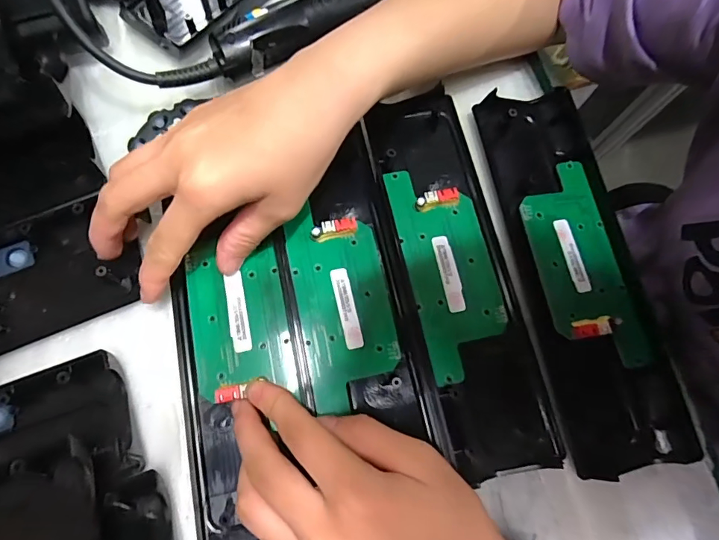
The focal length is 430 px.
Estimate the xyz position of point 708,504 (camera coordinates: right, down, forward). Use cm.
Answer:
(20.2, 13.6, 25.1)

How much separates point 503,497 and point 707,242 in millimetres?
190

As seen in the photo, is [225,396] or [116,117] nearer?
[225,396]

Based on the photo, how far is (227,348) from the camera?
249 millimetres

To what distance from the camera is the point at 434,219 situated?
0.280m

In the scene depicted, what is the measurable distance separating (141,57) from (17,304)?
19.2cm

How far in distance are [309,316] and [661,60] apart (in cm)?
26.3

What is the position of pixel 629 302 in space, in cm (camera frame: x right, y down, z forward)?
(16.8, 2.0, 26.9)

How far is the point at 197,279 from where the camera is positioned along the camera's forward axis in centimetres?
26.0

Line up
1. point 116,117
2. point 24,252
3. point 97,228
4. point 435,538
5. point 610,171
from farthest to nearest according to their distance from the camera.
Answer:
point 610,171 > point 116,117 > point 24,252 > point 97,228 > point 435,538

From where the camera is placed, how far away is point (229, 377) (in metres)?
0.244

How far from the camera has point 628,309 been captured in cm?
26.8

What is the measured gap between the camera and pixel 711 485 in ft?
0.829

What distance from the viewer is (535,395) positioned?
0.259 m

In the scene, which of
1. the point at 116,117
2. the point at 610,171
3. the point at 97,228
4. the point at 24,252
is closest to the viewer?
the point at 97,228

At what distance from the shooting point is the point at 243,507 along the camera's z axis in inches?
7.83

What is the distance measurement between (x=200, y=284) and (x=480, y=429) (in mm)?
188

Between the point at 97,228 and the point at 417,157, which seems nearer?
the point at 97,228

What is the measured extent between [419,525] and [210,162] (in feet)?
0.603

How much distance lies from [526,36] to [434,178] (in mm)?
114

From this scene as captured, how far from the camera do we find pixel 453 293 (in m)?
0.265

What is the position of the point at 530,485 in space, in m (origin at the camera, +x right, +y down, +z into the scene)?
(0.097, 0.122, 0.245)
